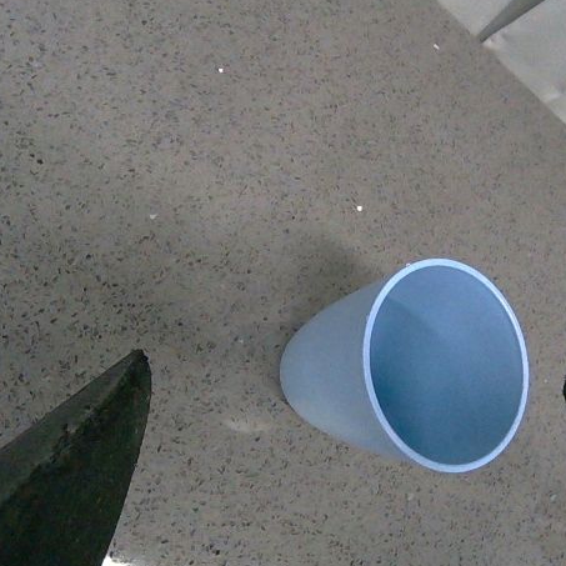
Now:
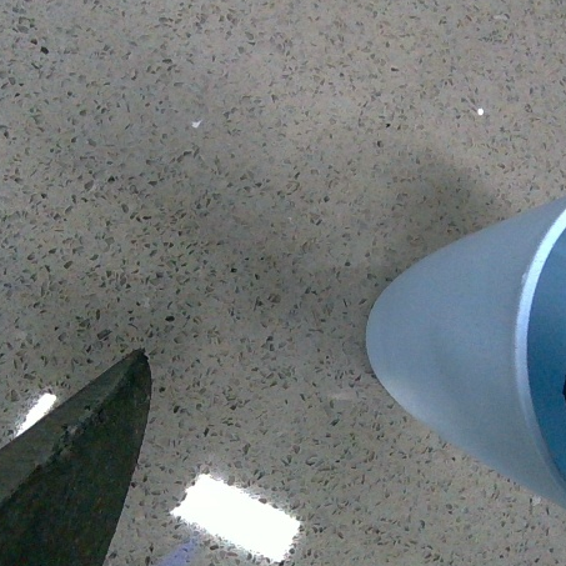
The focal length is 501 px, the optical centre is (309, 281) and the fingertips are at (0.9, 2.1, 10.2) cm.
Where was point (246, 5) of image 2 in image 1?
[190, 132]
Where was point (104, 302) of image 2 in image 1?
[81, 349]
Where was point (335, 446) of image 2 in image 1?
[258, 458]
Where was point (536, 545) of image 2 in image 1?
[412, 531]
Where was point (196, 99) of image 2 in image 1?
[153, 198]
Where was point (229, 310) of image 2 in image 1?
[177, 354]
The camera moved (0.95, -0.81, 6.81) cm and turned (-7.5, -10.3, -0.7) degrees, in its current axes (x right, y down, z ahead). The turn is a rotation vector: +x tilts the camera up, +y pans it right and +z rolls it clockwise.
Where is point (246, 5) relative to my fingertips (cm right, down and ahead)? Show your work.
Same point in image 1: (190, 132)
Lens distortion: small
Without the rotation = (190, 132) rotated by (7.5, 10.3, 0.7) degrees = (281, 61)
Parallax in y = 61 − 5 = 56 px
Pixels from centre = 61 − 281 = -220 px
Depth = (focal length × move down − pixels from centre × move ahead) / parallax = (501 × (-0.81) − (-220) × 6.81) / 56 = (-405.81 − (-1498.2)) / 56 = 1092.39 / 56 = 19.5 cm
Right of the camera ≈ -2.5 cm
Down from the camera ≈ -10.9 cm
From the fingertips = (right, down, depth) − fingertips = (-2.5, -10.9, 19.5) − (0.9, 2.1, 10.2) = (-3.4, -13.0, 9.3) cm
Between the fingers? no
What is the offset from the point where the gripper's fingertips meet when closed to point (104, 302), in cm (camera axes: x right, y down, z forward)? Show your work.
Same point in image 1: (81, 349)
Lens distortion: small
Without the rotation = (81, 349) rotated by (7.5, 10.3, 0.7) degrees = (184, 279)
Parallax in x = 184 − 104 = 80 px
Pixels from centre = 184 − 309 = -125 px
Depth = (focal length × move right − pixels from centre × move ahead) / parallax = (501 × 0.95 − (-125) × 6.81) / 80 = (475.95 − (-851.25)) / 80 = 1327.2 / 80 = 16.6 cm
Right of the camera = (x − centre x) × depth / focal length = (104 − 309) × 16.6 / 501 = -6.8 cm
Down from the camera = (y − centre y) × depth / focal length = (302 − 281) × 16.6 / 501 = 0.7 cm
From the fingertips = (right, down, depth) − fingertips = (-6.8, 0.7, 16.6) − (0.9, 2.1, 10.2) = (-7.7, -1.4, 6.4) cm
Between the fingers? no
